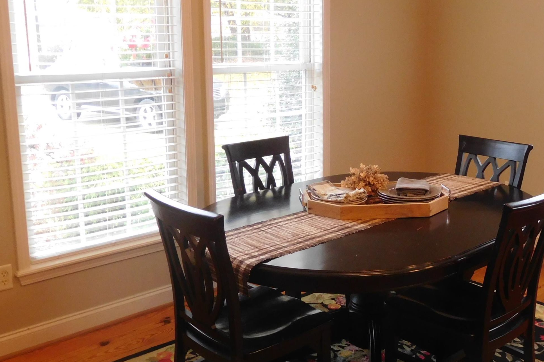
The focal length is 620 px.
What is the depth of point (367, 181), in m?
2.72
